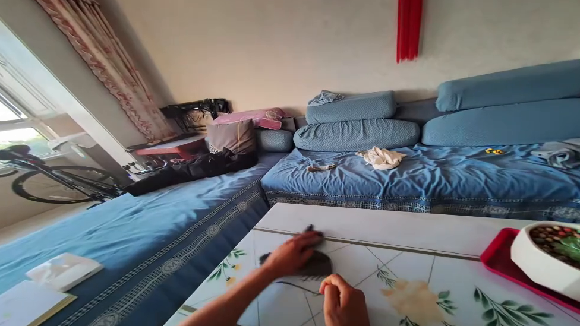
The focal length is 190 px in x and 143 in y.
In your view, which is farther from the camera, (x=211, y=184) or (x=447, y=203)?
(x=211, y=184)

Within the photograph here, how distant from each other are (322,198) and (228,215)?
49.7cm

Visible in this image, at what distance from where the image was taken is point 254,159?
1457 mm

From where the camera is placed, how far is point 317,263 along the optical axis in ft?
1.365

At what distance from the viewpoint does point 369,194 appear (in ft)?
2.812

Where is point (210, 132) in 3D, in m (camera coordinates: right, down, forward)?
(-0.688, -0.343, 1.762)

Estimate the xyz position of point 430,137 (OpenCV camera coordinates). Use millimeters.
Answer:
(901, -215, 1098)

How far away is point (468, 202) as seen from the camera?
2.279 feet

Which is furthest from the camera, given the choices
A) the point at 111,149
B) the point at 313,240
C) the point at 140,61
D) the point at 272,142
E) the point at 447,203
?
the point at 111,149

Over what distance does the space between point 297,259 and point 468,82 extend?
1436 mm

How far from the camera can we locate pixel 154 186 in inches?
55.17

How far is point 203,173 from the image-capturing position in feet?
4.407

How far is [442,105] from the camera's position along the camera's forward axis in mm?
1041

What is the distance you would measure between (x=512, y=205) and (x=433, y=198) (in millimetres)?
281

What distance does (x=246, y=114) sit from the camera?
1.602 meters

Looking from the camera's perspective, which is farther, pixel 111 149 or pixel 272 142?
pixel 111 149

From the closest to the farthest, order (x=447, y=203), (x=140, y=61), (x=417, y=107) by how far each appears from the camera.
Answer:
(x=447, y=203) < (x=417, y=107) < (x=140, y=61)

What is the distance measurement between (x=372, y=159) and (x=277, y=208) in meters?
0.680

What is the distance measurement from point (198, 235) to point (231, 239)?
0.610 feet

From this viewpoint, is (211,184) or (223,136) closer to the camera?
(211,184)

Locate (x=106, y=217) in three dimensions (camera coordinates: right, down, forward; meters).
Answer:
(-1.000, 0.406, 1.125)

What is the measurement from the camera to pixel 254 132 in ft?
5.121

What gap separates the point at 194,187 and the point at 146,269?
645 millimetres
